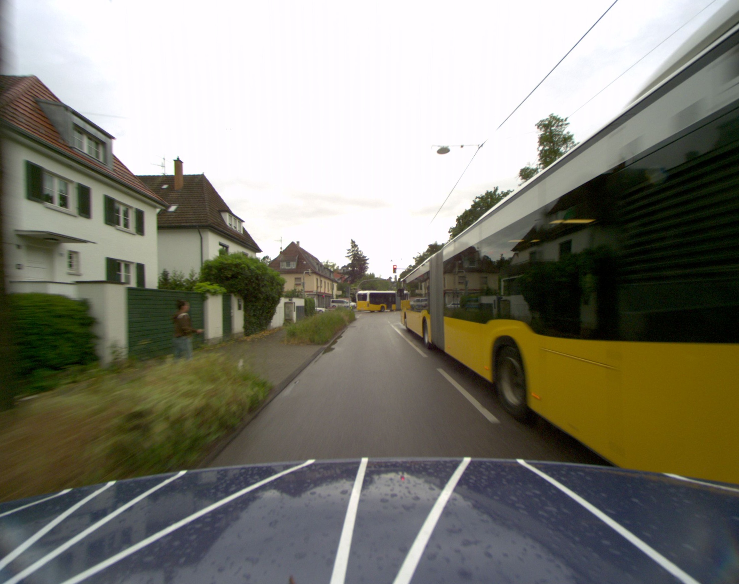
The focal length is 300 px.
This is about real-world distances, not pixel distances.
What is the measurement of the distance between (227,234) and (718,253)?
26438 mm

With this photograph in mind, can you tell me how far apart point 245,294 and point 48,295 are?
6.03 meters

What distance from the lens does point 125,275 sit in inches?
596

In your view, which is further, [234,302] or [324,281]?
[324,281]

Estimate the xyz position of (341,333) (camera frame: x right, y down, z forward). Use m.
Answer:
(-1.55, 2.29, 16.47)

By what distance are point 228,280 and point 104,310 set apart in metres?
5.79

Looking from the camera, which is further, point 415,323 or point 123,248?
point 123,248

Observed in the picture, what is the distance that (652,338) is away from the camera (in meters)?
1.84

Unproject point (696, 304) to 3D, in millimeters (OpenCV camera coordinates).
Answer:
(1774, 69, 1668)

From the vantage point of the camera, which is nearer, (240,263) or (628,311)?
(628,311)

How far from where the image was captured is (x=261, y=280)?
42.3 ft

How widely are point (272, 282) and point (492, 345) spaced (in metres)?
11.9

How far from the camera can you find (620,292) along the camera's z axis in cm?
200

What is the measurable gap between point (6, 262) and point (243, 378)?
37.7 feet

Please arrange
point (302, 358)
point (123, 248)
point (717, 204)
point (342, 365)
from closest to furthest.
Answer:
point (717, 204) → point (342, 365) → point (302, 358) → point (123, 248)

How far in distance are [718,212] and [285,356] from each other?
909 cm

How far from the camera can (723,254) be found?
1553mm

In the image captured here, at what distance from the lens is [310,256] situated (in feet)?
203

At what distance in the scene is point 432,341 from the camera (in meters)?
8.58

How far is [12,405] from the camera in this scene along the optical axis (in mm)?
4526

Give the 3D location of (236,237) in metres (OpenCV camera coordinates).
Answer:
(-11.33, -4.59, 25.93)

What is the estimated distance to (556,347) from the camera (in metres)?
2.78

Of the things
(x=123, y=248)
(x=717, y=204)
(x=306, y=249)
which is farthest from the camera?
(x=306, y=249)
